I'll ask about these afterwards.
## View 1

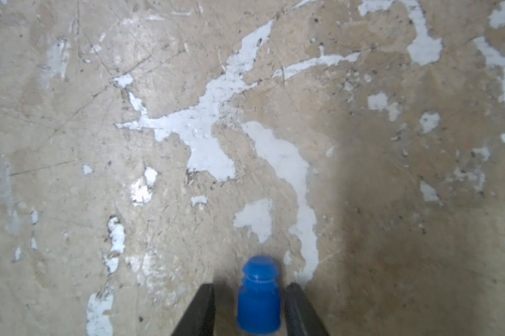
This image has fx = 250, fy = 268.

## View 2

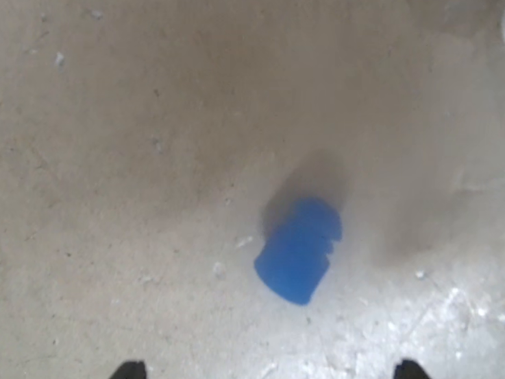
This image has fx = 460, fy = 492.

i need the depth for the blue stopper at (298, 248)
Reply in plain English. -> The blue stopper at (298, 248) is at a depth of 10.6 cm.
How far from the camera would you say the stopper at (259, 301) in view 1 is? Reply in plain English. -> The camera depth at the stopper at (259, 301) in view 1 is 8.7 cm.
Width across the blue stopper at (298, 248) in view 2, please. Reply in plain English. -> Width-wise, the blue stopper at (298, 248) in view 2 comes in at 1.5 cm.
